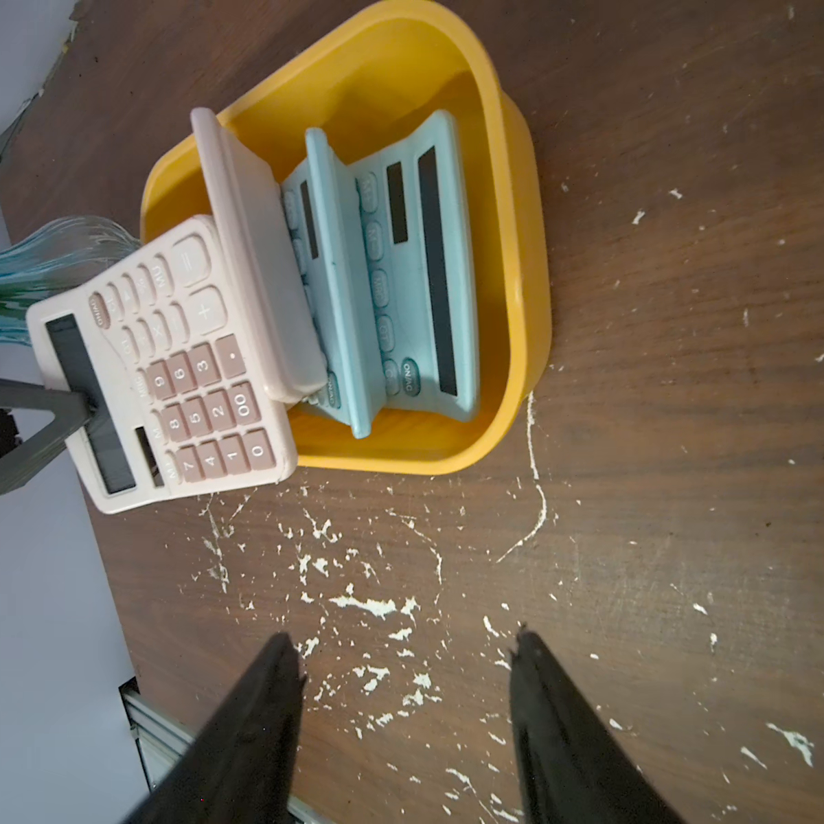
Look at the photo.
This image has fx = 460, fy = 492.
Along the approach direction, how far is the blue calculator seen at (407, 178) past the fingertips, in cm? Roughly is fine. Tell me briefly. -> 16 cm in the pointing direction.
how much do i slide the jaws over and up or down so they're lined up on the blue calculator seen at (407, 178)
Report lengths in cm. Roughly is fine. Tell me briefly. -> 0 cm right and 8 cm up should do it.
